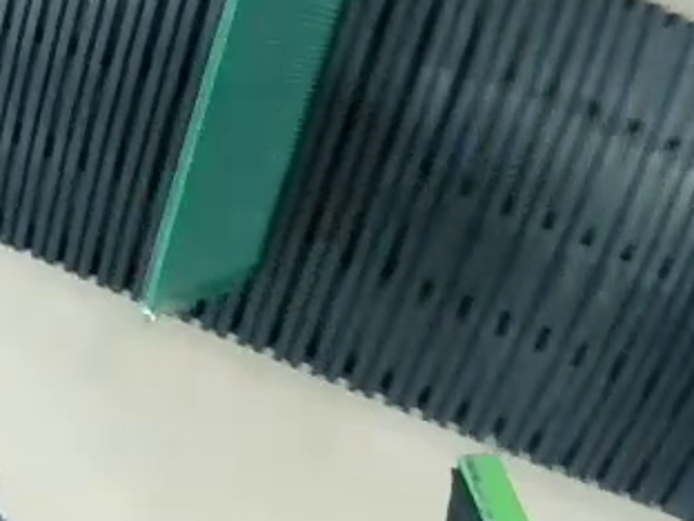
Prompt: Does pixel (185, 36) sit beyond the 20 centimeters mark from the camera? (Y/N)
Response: Y.

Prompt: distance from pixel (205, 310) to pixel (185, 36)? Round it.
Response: It comes to 11 centimeters.

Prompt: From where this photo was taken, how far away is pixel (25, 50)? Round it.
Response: Looks like 29 centimeters.

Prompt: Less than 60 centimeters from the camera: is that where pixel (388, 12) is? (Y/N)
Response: Y.

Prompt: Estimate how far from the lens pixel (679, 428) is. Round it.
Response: Somewhere near 30 centimeters.

